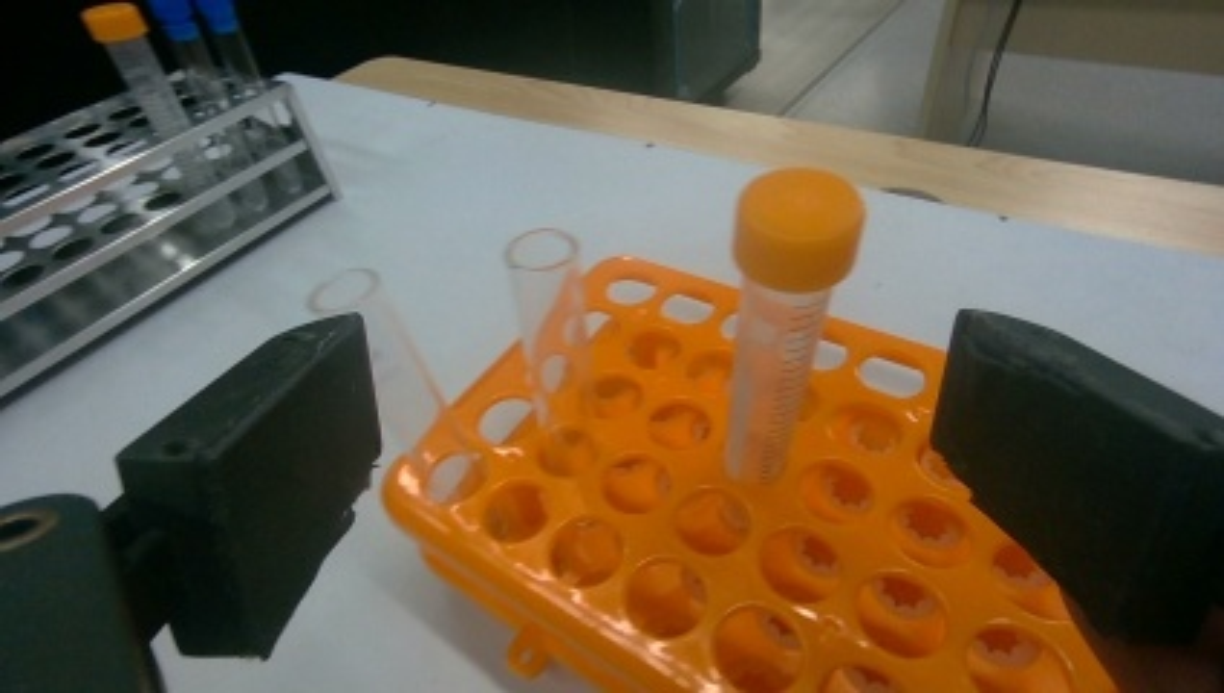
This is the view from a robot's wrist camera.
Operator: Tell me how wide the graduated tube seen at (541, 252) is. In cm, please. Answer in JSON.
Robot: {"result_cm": 1.4}
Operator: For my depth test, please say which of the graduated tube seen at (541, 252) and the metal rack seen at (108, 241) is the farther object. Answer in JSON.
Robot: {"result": "metal rack"}
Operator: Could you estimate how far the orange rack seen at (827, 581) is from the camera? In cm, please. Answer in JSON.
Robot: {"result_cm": 14.2}
